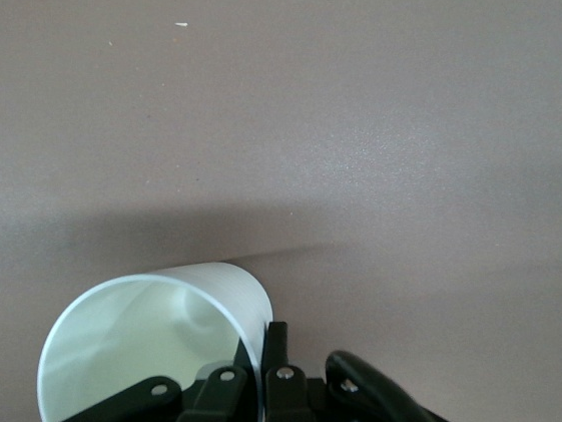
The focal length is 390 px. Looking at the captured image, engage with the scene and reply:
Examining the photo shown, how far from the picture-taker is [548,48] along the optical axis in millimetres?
196

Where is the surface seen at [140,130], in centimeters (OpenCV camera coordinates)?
(-7.3, -4.2, 20.3)

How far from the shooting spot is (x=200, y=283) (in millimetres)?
142

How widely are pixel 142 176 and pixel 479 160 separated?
0.577ft

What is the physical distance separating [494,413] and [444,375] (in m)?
0.033

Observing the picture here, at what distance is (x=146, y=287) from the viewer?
0.190 m

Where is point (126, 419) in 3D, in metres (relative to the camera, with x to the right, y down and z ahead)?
(-0.039, 0.053, 0.099)

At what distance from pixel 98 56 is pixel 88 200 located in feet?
0.250

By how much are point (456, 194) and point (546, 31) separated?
98mm

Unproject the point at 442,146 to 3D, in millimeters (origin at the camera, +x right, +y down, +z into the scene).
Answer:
(84, -33, 199)

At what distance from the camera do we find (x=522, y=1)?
0.196 metres

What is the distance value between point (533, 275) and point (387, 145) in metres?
0.102

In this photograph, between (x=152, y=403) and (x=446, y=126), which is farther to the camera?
(x=446, y=126)

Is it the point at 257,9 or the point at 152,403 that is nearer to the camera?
the point at 152,403

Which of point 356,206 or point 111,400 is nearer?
point 111,400

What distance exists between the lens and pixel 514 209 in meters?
0.198

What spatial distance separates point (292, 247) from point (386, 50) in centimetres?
11.4

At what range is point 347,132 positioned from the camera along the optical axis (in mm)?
200

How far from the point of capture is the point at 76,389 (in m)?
0.148

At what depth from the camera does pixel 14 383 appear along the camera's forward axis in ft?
0.680

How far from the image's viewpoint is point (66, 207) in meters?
0.205
